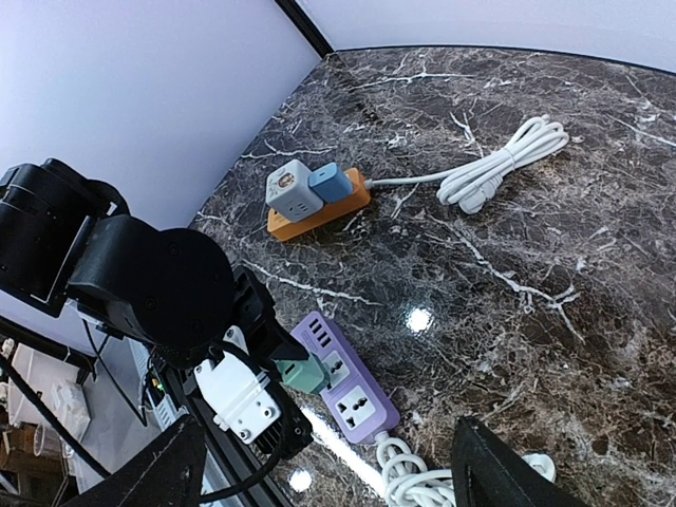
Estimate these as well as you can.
Question: Looking at the picture, is the orange power strip at (280, 227) down or up from the purple power strip at (360, 406)? Just say which. Format: JSON
Answer: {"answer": "up"}

Question: Does forward motion of 30 cm put the gripper's fingertips on the far side of the point level with the purple power strip at (360, 406)? Format: JSON
Answer: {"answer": true}

Question: Does the orange power strip at (280, 227) have to move farther from or closer to the camera to get to the purple power strip at (360, 406)? Format: JSON
Answer: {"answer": "closer"}

Question: Left or right: which lateral move takes the gripper toward the purple power strip at (360, 406)? Format: JSON
Answer: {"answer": "right"}

Question: On which side of the orange power strip at (280, 227) does the gripper appear in the picture, right or left? Format: JSON
Answer: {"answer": "right"}

